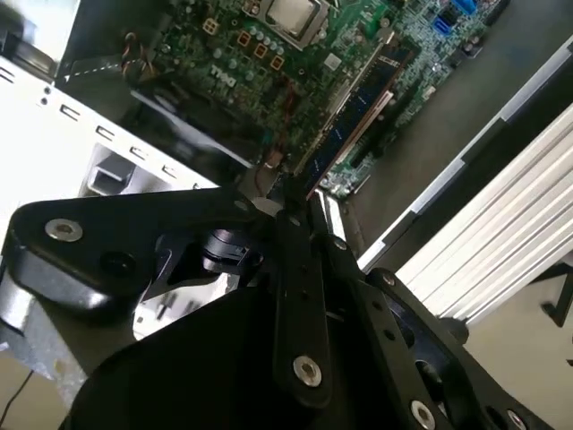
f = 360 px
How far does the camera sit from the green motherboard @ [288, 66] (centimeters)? 34.2 cm
